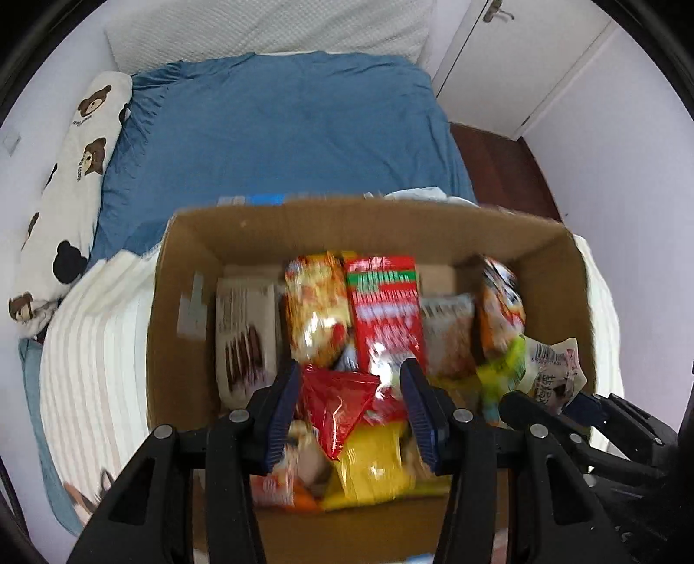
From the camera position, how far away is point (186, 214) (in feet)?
0.514

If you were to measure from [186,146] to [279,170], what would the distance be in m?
0.357

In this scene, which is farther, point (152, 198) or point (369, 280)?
point (152, 198)

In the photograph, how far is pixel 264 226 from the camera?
183mm

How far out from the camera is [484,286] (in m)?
0.232

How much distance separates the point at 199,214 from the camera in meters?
0.159

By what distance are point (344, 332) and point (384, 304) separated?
0.040 metres

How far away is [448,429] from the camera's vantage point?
67 millimetres

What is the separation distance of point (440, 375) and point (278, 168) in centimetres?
67.4

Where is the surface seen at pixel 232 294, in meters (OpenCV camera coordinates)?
(-0.100, 0.001, 0.216)

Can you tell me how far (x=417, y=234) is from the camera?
0.671ft

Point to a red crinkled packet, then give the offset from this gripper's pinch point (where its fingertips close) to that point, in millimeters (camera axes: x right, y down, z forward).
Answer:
(338, 404), offset (-6, 36, 32)

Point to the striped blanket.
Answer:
(91, 347)

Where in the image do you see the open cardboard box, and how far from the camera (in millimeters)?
(182, 269), 169 millimeters

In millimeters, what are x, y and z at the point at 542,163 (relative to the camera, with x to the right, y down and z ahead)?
(1427, -955, 1411)

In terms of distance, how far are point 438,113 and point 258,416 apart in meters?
1.044

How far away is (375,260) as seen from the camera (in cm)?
22.3

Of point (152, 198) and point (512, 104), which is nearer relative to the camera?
point (152, 198)

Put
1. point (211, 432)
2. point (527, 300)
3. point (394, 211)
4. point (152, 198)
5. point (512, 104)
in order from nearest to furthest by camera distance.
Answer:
point (211, 432), point (394, 211), point (527, 300), point (152, 198), point (512, 104)

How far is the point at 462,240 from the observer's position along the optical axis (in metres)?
0.215
